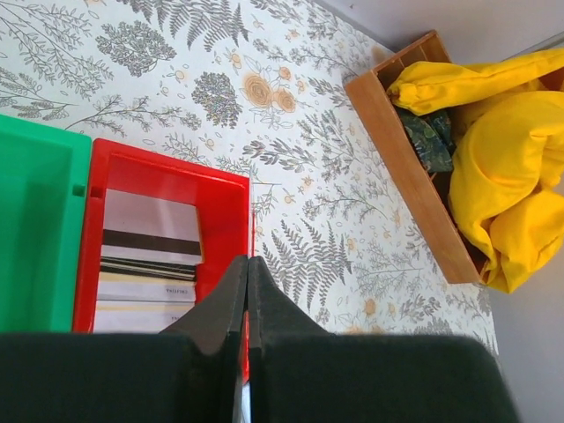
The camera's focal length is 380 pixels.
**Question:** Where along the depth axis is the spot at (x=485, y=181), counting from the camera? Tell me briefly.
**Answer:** The range from the camera to the spot at (x=485, y=181) is 51.2 cm.

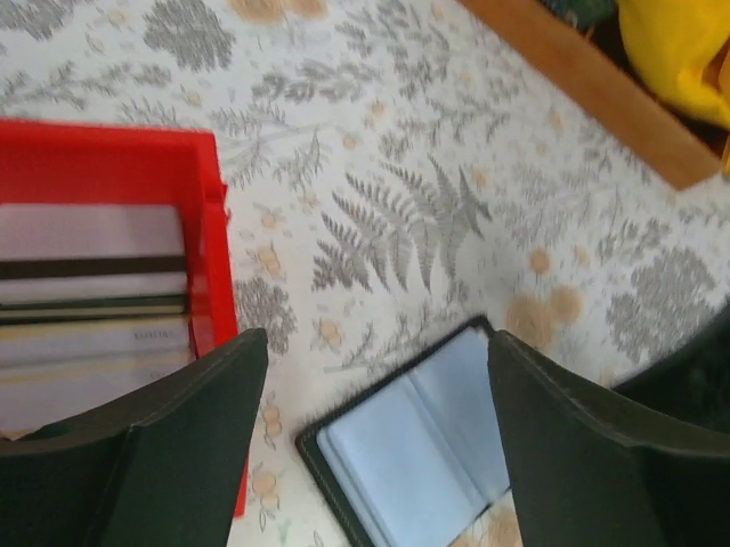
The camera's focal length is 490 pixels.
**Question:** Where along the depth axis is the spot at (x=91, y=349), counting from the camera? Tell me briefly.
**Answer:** The range from the camera to the spot at (x=91, y=349) is 24.3 cm.

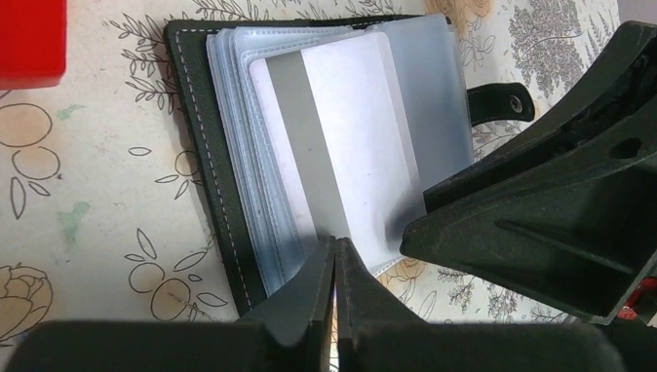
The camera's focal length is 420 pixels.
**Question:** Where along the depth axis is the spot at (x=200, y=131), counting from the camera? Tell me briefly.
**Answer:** The range from the camera to the spot at (x=200, y=131) is 13.3 cm.

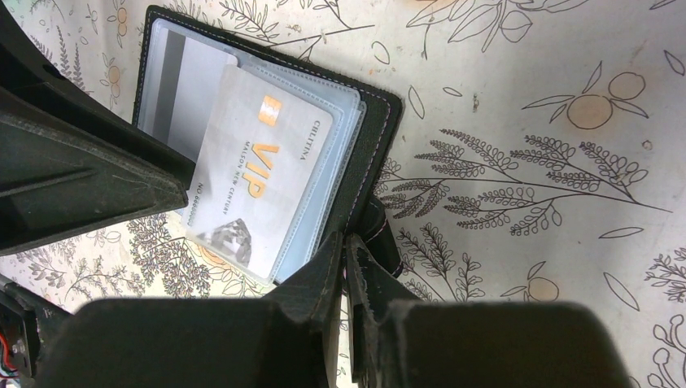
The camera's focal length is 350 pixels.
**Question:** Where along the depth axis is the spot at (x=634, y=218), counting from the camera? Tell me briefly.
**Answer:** The range from the camera to the spot at (x=634, y=218) is 10.5 cm.

